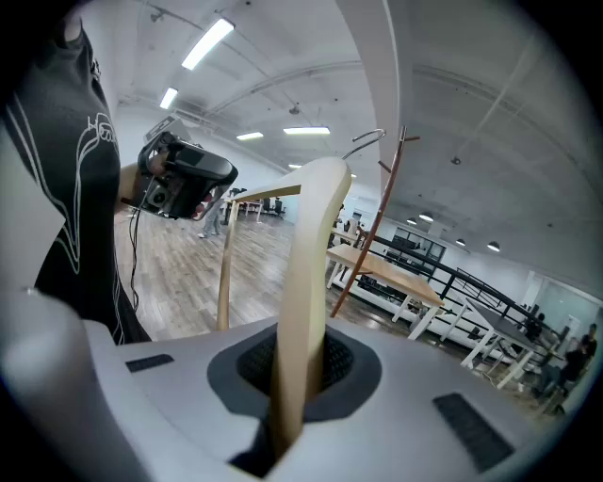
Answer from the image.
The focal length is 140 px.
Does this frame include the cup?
Nope

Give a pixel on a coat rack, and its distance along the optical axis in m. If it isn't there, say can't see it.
(378, 218), 0.70 m

